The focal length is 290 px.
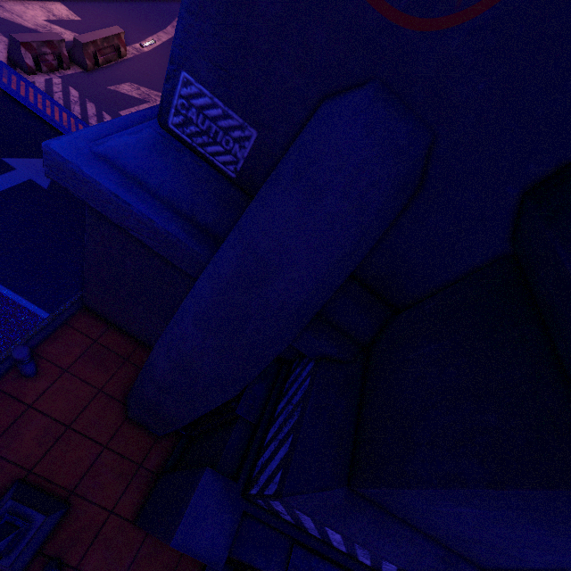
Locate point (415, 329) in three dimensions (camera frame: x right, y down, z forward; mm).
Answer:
(1465, 499, 3223)

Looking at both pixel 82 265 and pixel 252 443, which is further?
pixel 82 265

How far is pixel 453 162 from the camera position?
2498 millimetres

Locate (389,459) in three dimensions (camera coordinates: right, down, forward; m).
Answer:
(0.90, 1.50, 2.46)

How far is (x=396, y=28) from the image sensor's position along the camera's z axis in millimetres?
2074

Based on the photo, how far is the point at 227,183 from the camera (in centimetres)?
336

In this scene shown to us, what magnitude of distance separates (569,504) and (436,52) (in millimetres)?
2969

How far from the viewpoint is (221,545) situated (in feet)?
10.0

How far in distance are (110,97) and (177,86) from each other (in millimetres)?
9650

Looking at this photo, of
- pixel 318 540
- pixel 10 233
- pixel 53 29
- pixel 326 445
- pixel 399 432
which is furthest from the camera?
pixel 53 29

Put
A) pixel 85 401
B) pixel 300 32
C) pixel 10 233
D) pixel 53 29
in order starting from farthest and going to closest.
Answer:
pixel 53 29, pixel 10 233, pixel 85 401, pixel 300 32

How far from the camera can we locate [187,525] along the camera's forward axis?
9.80ft

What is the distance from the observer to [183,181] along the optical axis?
10.8ft

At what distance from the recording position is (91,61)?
32.2 feet

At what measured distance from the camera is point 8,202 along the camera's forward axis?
21.1ft

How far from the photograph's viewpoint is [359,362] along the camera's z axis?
366 centimetres

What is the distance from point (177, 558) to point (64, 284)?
18.6ft

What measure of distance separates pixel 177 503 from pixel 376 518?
7.57 ft

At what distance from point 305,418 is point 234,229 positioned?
2.22 m

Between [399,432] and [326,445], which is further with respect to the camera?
[326,445]

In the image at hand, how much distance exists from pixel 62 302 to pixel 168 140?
477 cm

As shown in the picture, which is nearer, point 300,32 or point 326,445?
point 300,32

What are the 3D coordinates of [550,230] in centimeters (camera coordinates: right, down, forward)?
(186, -38, 200)
